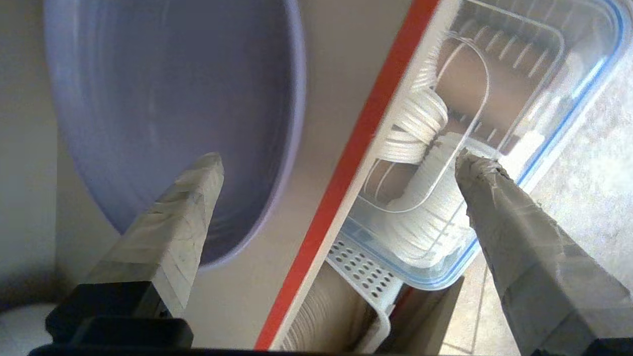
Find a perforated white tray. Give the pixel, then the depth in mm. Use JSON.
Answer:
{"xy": [360, 270], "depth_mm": 466}

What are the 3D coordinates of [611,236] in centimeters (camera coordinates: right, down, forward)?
(45.7, 9.0, 50.0)

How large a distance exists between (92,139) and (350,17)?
21.7 centimetres

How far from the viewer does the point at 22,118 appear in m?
0.280

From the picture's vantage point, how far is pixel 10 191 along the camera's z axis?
0.299 m

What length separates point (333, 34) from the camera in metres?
0.139

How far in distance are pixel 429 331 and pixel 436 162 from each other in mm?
236

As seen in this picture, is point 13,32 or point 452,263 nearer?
point 13,32

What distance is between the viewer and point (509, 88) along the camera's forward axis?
0.955ft

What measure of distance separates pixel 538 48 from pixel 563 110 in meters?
0.058

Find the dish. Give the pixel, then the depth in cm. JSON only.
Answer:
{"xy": [169, 98], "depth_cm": 21.6}

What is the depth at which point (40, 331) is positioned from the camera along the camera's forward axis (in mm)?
280

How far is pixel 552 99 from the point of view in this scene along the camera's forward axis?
260mm

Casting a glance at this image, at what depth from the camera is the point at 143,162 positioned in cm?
23.5

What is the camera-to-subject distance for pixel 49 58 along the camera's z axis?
9.01 inches

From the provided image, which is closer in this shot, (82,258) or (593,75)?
(593,75)

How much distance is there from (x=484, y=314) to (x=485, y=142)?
1.540 ft

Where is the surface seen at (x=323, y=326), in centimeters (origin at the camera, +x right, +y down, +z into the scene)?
(0.9, 19.4, 42.2)
